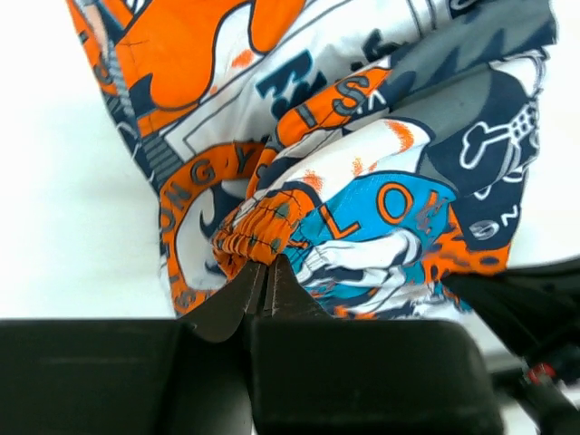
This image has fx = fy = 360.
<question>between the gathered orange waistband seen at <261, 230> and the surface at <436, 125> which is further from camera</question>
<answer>surface at <436, 125></answer>
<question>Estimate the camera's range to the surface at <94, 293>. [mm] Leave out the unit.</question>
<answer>307</answer>
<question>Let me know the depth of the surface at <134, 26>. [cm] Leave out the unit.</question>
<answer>20.9</answer>
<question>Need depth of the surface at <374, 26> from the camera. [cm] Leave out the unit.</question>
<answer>21.7</answer>
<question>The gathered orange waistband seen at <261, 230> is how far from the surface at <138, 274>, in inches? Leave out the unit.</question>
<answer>8.1</answer>
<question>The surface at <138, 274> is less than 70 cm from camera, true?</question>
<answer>Yes</answer>
